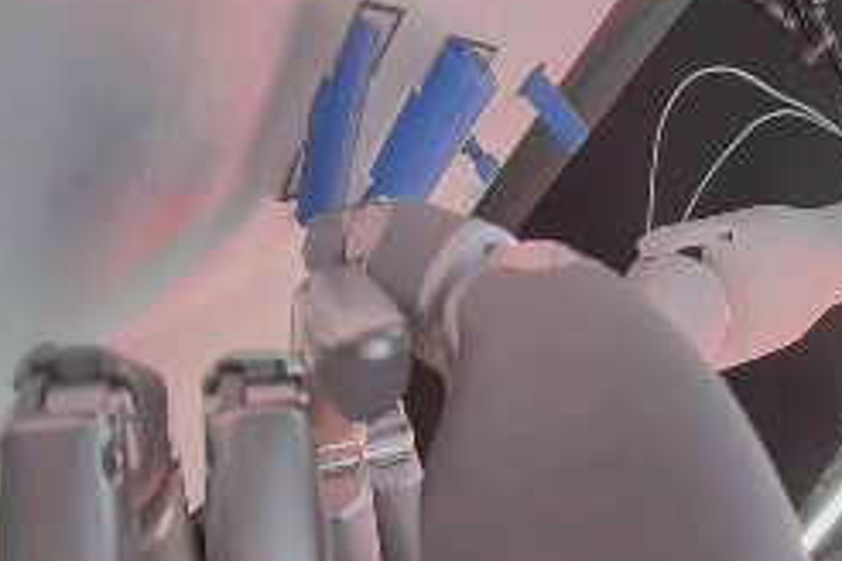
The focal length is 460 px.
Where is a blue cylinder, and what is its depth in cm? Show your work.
Location: (446, 107)
Edges: (405, 110), (464, 146)
Apparent size = √((464 - 405)² + (146 - 110)²) = 69 px
True size ≈ 2.2 cm
Depth = focal length × true size / apparent size = 460 × 2.2 / 69 = 14.7 cm
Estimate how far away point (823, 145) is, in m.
0.630
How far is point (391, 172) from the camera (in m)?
0.151
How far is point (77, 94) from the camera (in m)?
0.064
